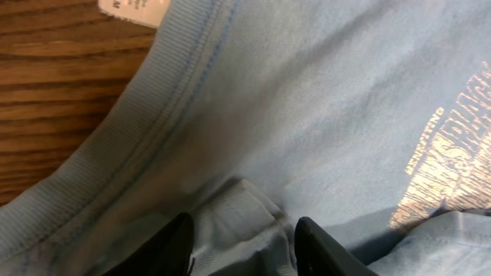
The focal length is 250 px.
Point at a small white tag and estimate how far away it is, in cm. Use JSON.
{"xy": [143, 11], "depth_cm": 9.0}
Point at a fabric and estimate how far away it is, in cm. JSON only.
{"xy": [316, 98], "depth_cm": 10.5}
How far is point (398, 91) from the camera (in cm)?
11.0
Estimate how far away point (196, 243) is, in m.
0.100
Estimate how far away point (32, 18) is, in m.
0.085
